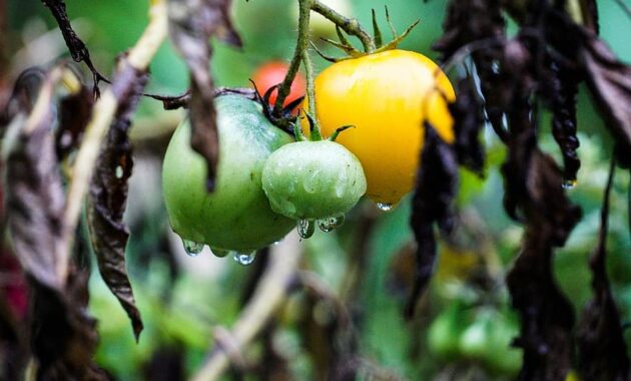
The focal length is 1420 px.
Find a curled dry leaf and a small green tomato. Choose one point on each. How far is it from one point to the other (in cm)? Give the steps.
Curled dry leaf: pixel (115, 193), depth ≈ 43.6 cm
Small green tomato: pixel (312, 180), depth ≈ 46.8 cm
Difference across the image ≈ 6.0 cm
Depth difference = 46.8 − 43.6 = 3.2 cm
Straight-line distance = √(difference across the image² + depth difference²) = √(6.0² + 3.2²) = 6.8 cm
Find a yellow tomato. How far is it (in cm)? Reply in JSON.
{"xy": [386, 114], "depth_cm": 48.8}
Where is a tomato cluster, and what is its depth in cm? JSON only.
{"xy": [311, 162], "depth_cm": 46.7}
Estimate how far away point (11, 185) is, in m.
0.394
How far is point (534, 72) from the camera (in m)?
0.414
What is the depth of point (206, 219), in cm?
48.7
